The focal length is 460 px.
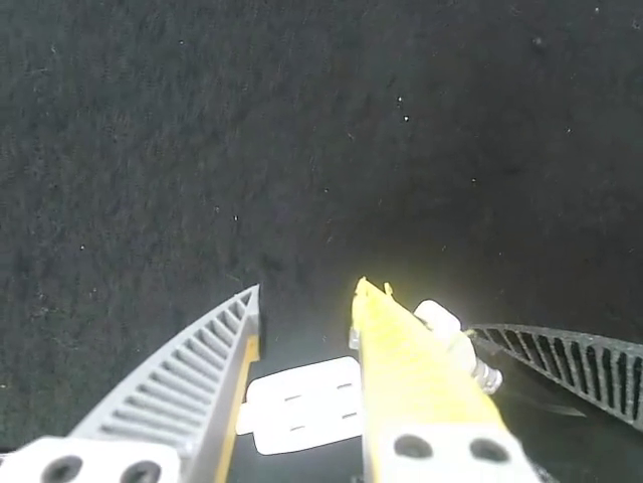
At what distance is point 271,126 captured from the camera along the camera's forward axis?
0.22 meters

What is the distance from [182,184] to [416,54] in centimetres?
13.1

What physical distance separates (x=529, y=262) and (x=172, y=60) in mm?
195

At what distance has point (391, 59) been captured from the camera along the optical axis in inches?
8.89

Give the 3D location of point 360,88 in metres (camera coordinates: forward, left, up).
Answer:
(0.223, -0.024, 0.071)

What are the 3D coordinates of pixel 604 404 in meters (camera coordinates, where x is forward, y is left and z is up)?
(0.118, -0.076, -0.044)

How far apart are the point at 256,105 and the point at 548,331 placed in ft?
0.51

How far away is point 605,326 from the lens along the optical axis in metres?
0.22

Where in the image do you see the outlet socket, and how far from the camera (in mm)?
(302, 406), 191 mm

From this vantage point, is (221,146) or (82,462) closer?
(82,462)

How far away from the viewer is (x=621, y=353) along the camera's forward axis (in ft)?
0.40

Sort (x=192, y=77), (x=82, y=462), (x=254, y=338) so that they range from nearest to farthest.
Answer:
(x=82, y=462), (x=254, y=338), (x=192, y=77)

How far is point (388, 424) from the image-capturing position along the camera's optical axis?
76mm

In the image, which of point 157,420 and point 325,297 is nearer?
point 157,420

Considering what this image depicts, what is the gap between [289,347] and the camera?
0.21 metres

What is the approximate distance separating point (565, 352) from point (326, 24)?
0.18 m

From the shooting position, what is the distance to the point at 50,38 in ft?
0.70

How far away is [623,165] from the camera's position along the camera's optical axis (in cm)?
22.9
